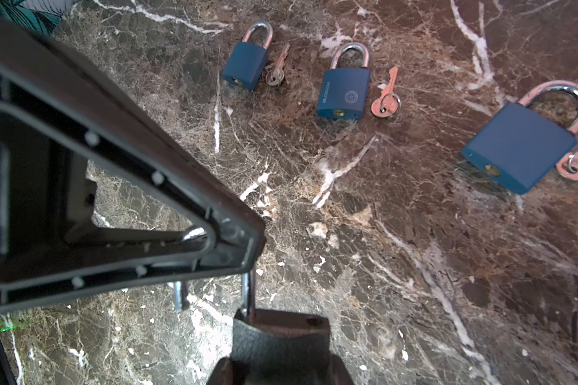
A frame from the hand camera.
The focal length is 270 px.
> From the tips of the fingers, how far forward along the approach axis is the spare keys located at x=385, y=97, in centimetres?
16.7 centimetres more.
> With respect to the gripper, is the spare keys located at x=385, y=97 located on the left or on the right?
Should be right.
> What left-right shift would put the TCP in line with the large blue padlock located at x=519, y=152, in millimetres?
Close to 156 millimetres right.
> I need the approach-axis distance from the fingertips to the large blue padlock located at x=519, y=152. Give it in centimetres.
Around 10.4 centimetres to go.
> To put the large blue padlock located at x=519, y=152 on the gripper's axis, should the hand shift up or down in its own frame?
Move up.
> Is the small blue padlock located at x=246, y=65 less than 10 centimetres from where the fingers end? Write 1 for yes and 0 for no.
0
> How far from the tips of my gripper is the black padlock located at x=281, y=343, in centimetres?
Estimated at 1.5 centimetres.
